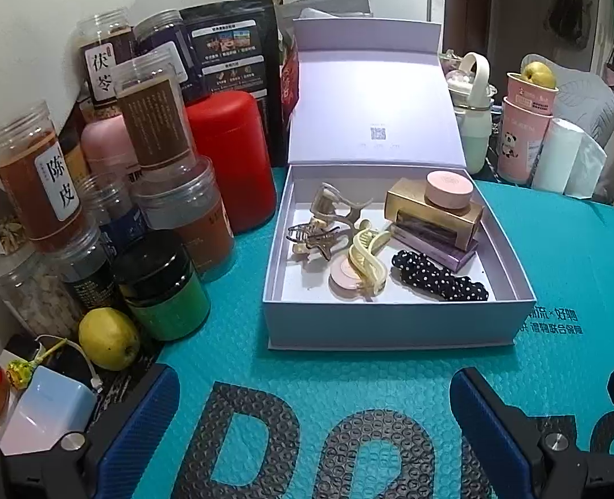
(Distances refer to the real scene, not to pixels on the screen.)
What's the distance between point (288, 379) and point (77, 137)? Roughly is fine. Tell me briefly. Roughly 32 centimetres in a straight line.
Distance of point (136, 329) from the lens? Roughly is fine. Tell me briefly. Around 28 centimetres.
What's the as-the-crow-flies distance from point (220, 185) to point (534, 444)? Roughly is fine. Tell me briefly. Best guess: 36 centimetres.
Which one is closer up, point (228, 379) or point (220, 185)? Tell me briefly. Looks like point (228, 379).
